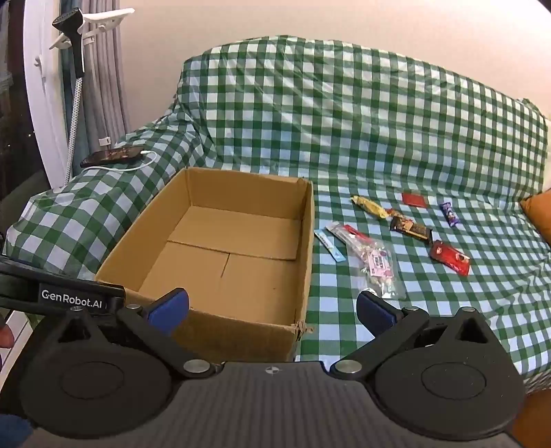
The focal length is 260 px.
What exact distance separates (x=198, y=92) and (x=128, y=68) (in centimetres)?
50.4

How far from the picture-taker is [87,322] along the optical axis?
0.067 m

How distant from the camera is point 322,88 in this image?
668 mm

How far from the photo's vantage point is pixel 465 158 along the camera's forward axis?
670 mm

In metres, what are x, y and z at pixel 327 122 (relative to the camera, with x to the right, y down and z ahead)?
(0.161, -0.321, 0.708)

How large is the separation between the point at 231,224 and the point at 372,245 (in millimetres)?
311

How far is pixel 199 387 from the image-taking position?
4.8 centimetres

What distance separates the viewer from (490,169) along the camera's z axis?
66.0 centimetres

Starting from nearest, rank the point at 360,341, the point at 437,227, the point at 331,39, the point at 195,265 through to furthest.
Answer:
1. the point at 360,341
2. the point at 195,265
3. the point at 437,227
4. the point at 331,39

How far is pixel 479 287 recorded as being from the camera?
0.431 meters

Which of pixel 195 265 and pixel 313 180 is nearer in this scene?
pixel 195 265

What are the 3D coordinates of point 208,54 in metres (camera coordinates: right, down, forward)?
(-0.204, -0.560, 0.660)

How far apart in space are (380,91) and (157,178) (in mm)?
671

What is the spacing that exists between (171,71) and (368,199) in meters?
0.895

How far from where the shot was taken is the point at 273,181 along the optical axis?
0.517 metres

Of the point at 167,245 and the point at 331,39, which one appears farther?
the point at 331,39

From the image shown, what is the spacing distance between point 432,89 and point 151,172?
0.844 m

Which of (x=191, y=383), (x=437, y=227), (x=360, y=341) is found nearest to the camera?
(x=191, y=383)

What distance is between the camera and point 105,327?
73 millimetres

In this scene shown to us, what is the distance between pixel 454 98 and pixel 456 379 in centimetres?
91.3

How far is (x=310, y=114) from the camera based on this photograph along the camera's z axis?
0.705m

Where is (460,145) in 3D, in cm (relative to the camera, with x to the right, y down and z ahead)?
(62.6, -28.3, 65.9)

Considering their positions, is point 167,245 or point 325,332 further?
point 167,245
